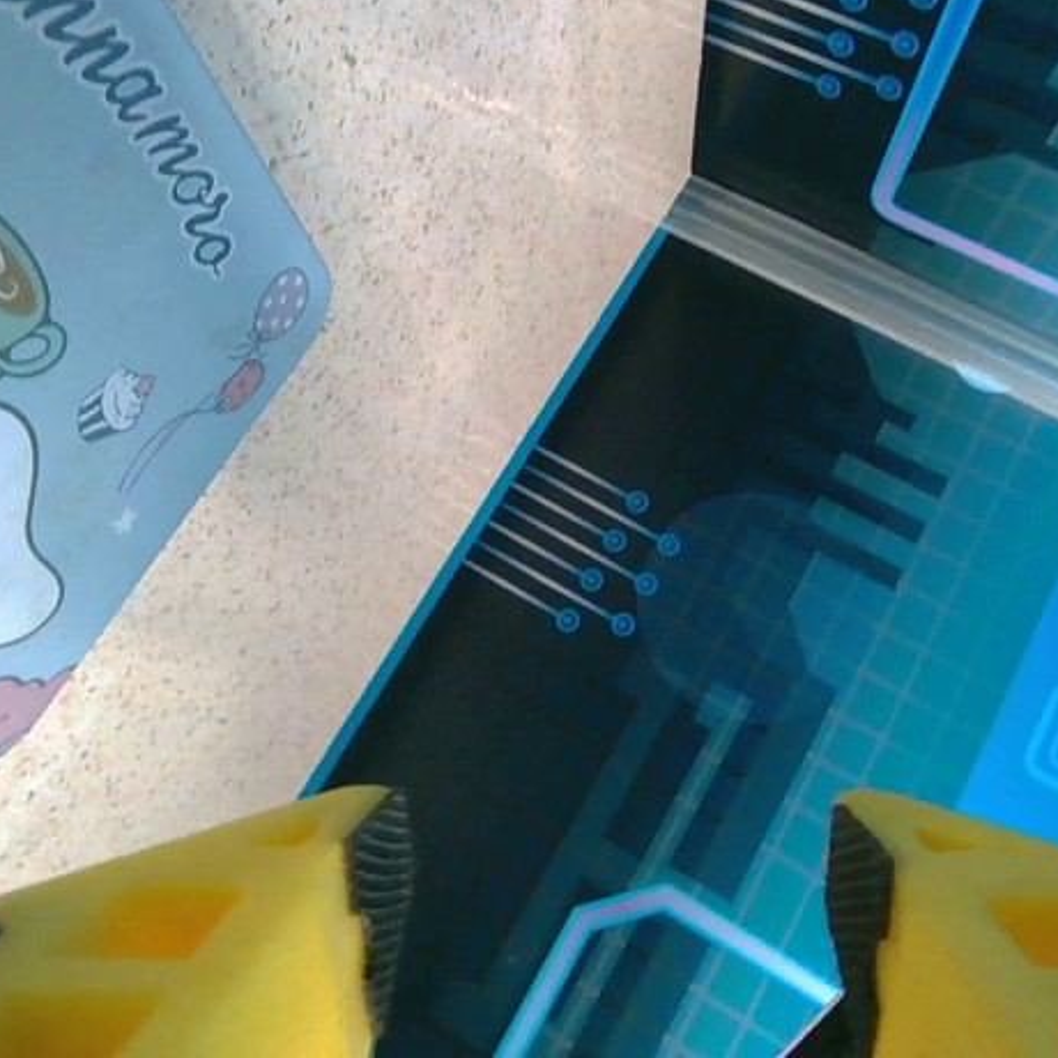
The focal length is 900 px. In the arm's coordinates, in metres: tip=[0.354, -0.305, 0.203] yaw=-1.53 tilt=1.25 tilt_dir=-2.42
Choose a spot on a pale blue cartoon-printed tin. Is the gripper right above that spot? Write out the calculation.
Pale blue cartoon-printed tin: at (24, 369)
Where the gripper would land: left of the image
Gap right in the image ≈ 0.014 m
Gap up in the image ≈ -0.029 m
Image right, in the arm's axes = (cos(yaw), sin(yaw)) = (cos(-1.53), sin(-1.53)) = (0.041, -0.999)
Image up, in the arm's axes = (-sin(yaw), cos(yaw)) = (0.999, 0.041)
Move = gap right × image right + gap up × image up = 0.014 × (0.041, -0.999) + (-0.029) × (0.999, 0.041) = (-0.028, -0.015) m
Target = tip + move = (0.354, -0.305) + (-0.028, -0.015) = (0.326, -0.320) m
Length of the move = √((-0.028)² + (-0.015)²) = 0.032 m
Lined up (within 0.02 m)? 0.032 ≥ 0.02, so no
